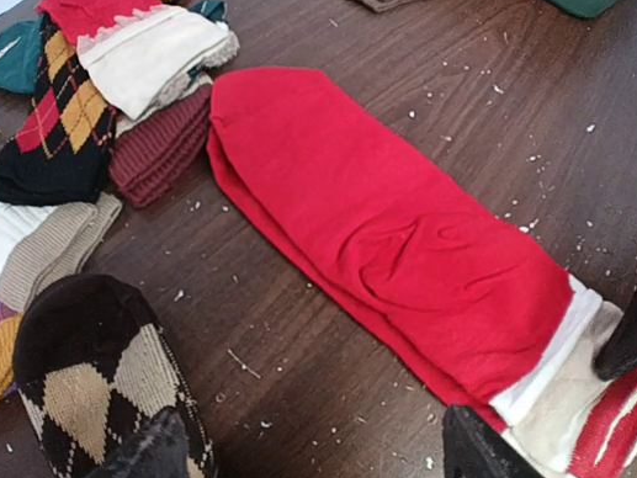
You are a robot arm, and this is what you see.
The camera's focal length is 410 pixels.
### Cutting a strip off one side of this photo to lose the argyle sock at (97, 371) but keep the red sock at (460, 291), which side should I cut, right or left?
left

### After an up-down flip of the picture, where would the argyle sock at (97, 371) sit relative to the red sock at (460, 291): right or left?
left

